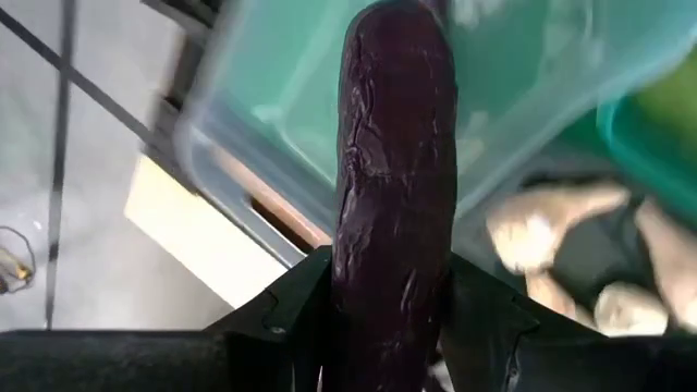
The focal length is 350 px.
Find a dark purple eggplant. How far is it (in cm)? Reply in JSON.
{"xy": [398, 87], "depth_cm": 7.5}
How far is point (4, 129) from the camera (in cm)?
209.8
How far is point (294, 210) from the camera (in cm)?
29.8
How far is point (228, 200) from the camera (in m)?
0.323
